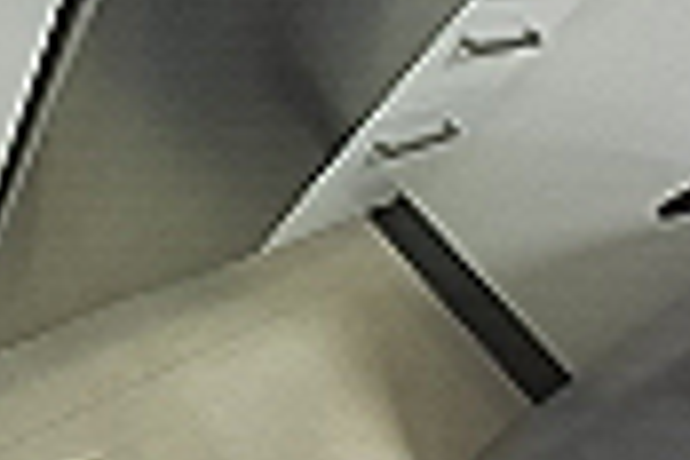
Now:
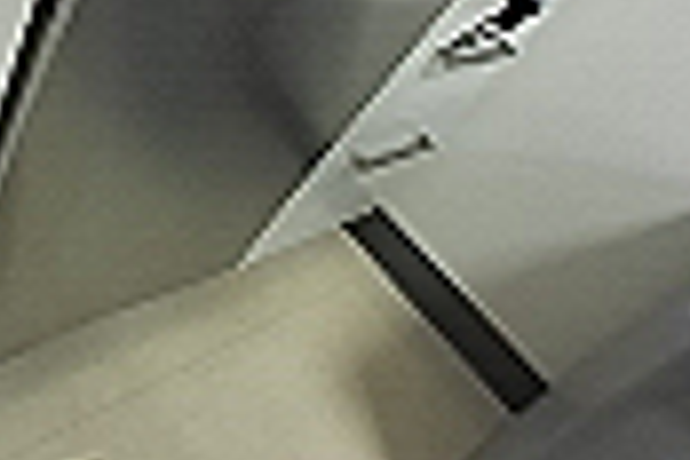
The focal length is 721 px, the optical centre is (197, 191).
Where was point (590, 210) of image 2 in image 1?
[619, 200]
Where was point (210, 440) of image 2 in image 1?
[231, 420]
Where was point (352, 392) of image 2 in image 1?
[374, 378]
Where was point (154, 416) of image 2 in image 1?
[177, 395]
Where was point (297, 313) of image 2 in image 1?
[320, 298]
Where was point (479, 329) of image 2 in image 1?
[503, 320]
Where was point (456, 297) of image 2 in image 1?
[479, 288]
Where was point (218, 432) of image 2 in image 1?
[239, 413]
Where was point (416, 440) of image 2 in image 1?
[436, 426]
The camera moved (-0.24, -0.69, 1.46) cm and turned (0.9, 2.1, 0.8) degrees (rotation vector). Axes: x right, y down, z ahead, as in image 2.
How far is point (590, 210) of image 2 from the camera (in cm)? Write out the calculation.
In image 1: (619, 200)
Lens distortion: small
Without the rotation = (619, 200) rotated by (-0.9, -2.1, -0.8) degrees = (585, 205)
Parallax in x = 585 - 590 = -5 px, too small to triangulate
Depth by eye ≈ 131.5 cm
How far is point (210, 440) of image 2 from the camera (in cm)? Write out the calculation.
In image 1: (231, 420)
Lens distortion: small
Without the rotation = (231, 420) rotated by (-0.9, -2.1, -0.8) degrees = (208, 432)
Parallax in y = 432 - 440 = -8 px, too small to triangulate
Depth by eye ≈ 116.2 cm
